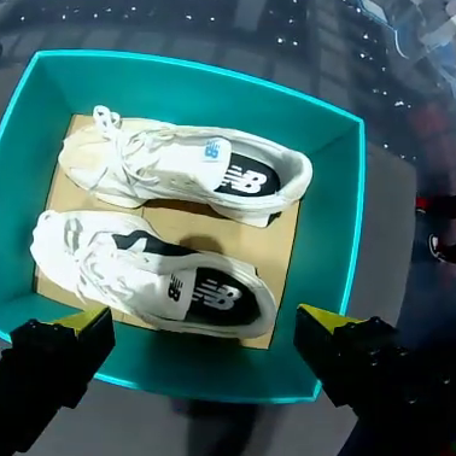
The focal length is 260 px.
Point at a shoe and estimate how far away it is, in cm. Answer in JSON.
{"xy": [106, 257], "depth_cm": 23.2}
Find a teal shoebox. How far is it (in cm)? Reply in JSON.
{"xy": [63, 85], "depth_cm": 25.0}
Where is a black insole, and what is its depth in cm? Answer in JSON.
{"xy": [221, 302], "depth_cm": 28.0}
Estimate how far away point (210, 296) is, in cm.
27.9
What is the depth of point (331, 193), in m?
0.268
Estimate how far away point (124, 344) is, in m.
0.252
